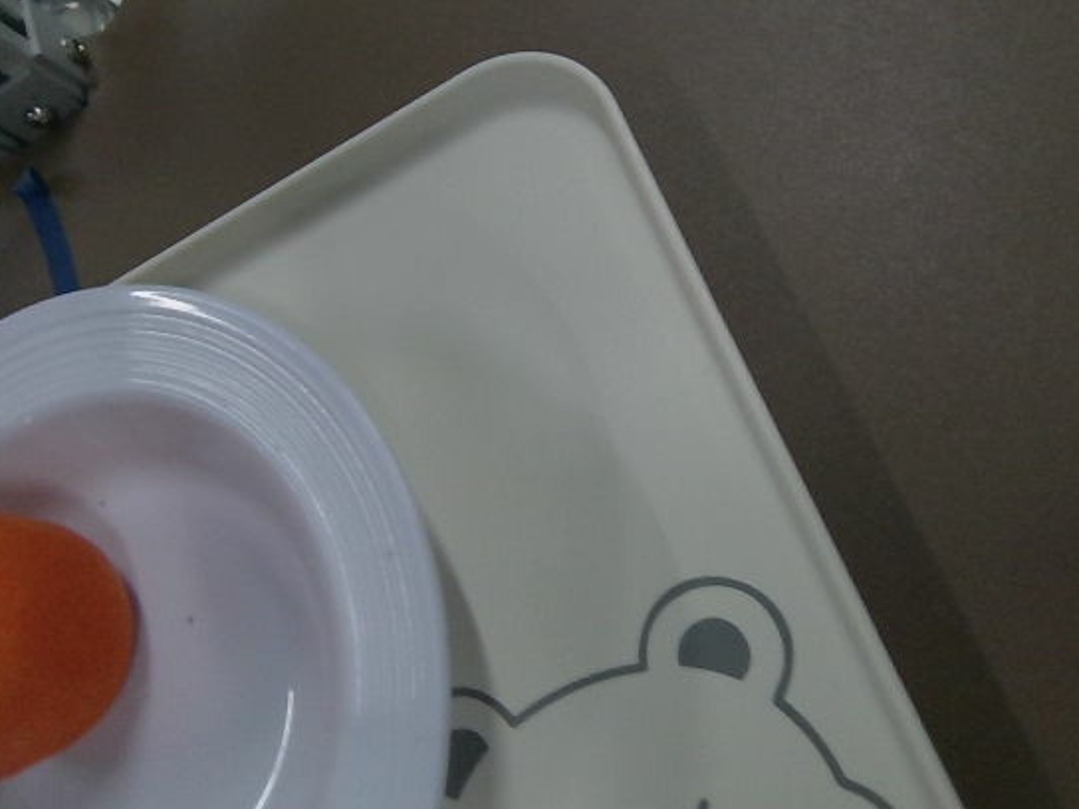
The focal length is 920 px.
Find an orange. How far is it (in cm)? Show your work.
Position in the image: (44, 613)
Edges: (44, 522), (44, 756)
Apparent size = 756 - 522 = 234 px
Actual size ~ 6.1 cm
Depth = focal length * actual size / apparent size = 920 * 6.1 / 234 = 24.0 cm
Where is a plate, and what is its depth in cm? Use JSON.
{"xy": [242, 694], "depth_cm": 25.0}
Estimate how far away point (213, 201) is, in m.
0.297
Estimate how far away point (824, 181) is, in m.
0.234
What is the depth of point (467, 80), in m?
0.264
